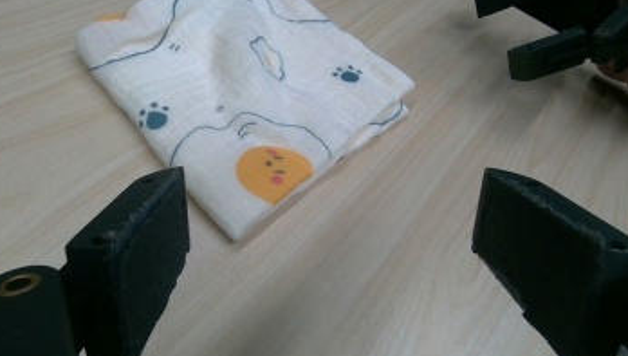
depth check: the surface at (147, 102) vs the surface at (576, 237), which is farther the surface at (147, 102)
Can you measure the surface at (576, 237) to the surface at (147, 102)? roughly 18.0 centimeters
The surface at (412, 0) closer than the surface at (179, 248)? no
